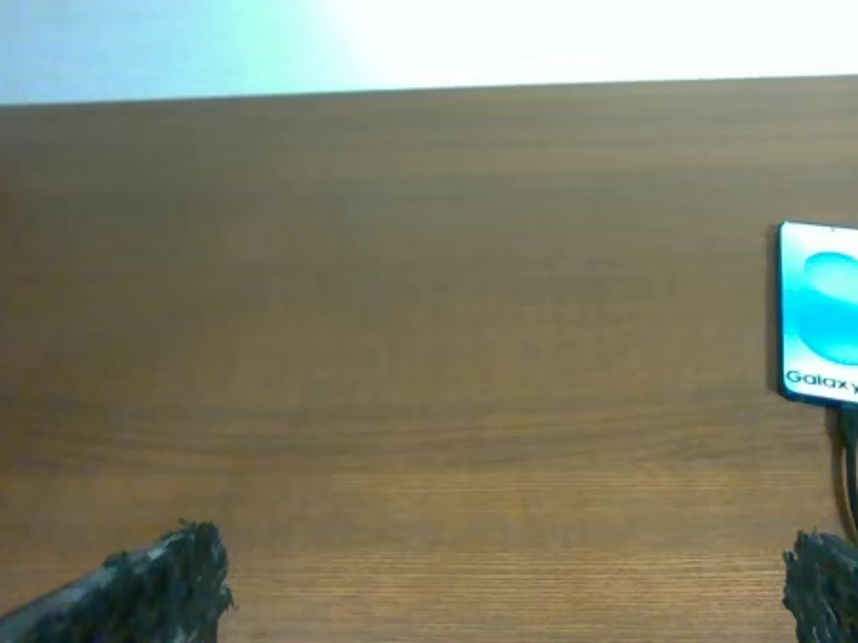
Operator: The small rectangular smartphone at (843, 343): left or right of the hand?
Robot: right
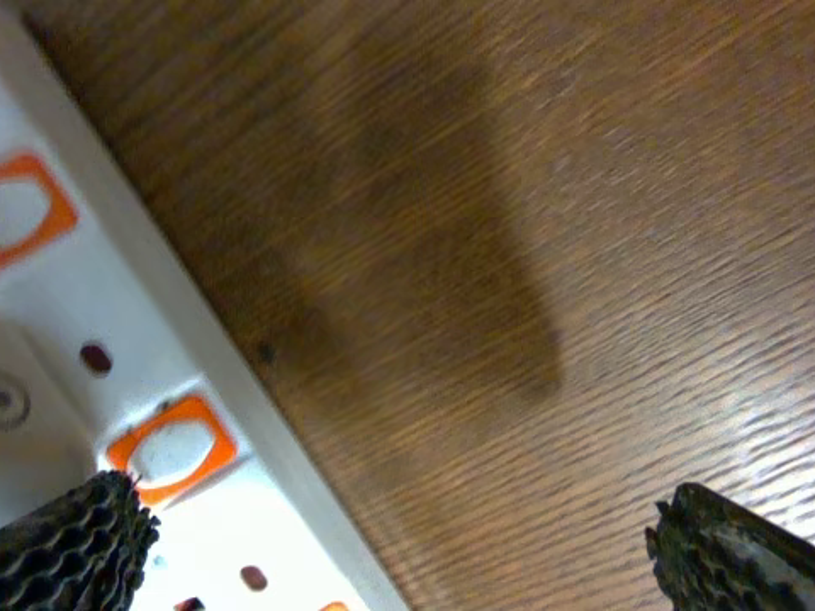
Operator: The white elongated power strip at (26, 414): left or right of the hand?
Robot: left
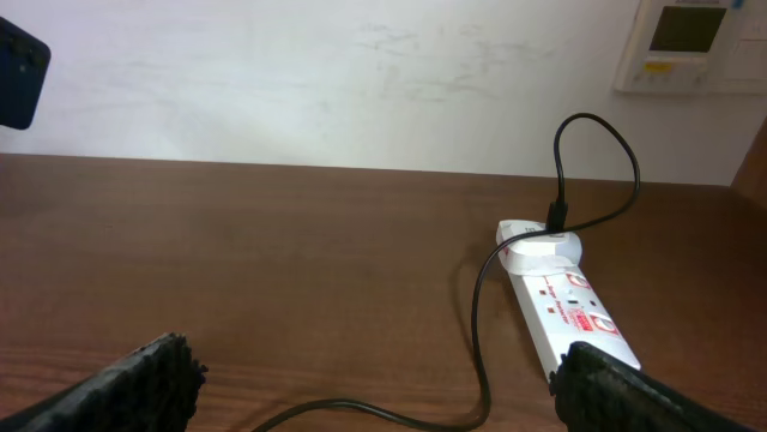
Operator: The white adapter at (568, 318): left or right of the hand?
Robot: right
